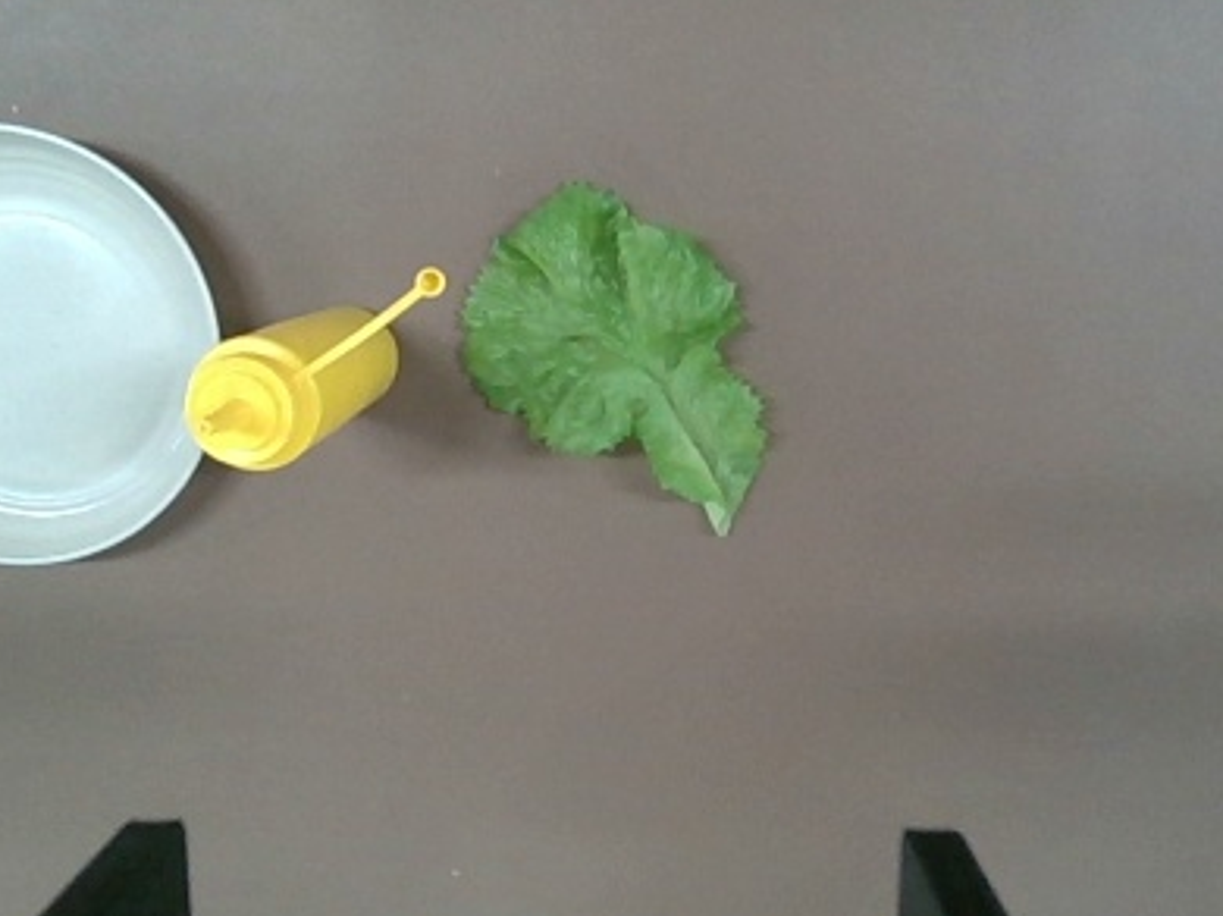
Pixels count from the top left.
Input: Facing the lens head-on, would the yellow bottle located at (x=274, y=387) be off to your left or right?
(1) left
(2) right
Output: 2
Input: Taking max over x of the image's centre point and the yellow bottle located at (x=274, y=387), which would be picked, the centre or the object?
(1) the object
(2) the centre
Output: 2
